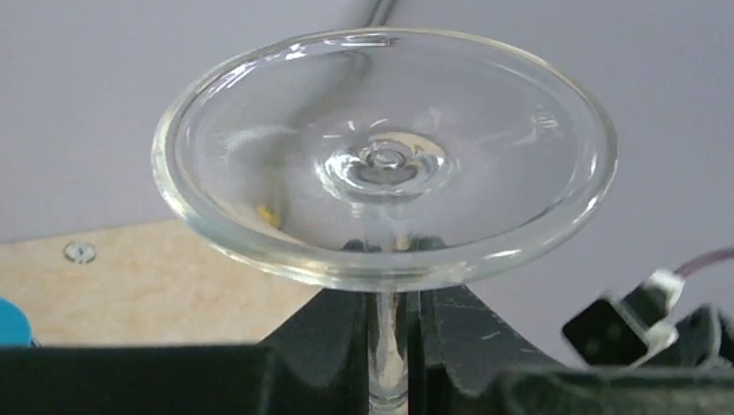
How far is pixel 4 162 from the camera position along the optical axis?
2.290 feet

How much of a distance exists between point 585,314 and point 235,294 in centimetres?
62.4

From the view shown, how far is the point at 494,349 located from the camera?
78 mm

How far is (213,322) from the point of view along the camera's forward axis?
2.692 ft

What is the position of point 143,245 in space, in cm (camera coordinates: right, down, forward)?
(-32.8, 5.5, 87.8)

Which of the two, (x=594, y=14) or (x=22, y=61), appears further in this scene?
(x=594, y=14)

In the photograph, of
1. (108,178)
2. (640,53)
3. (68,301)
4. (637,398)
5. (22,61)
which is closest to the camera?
(637,398)

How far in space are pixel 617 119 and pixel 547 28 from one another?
15.6cm

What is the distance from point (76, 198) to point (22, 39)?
247 millimetres

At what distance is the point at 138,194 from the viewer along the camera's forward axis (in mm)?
872

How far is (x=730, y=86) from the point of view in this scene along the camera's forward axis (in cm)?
63.4

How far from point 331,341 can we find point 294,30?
838 mm

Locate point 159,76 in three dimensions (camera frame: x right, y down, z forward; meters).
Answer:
(-0.269, -0.172, 0.763)

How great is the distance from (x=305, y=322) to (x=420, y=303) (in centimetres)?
2.4

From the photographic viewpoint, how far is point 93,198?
0.821 m

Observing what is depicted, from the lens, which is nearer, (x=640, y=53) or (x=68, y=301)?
(x=640, y=53)

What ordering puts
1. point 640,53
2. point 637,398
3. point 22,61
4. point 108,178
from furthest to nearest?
point 108,178, point 640,53, point 22,61, point 637,398

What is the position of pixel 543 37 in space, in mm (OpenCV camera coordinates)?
(241, -233, 770)

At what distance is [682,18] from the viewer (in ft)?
2.153

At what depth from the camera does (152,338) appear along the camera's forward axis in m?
0.758

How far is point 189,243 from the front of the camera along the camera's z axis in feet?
3.033

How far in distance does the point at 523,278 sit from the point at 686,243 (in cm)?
22.8
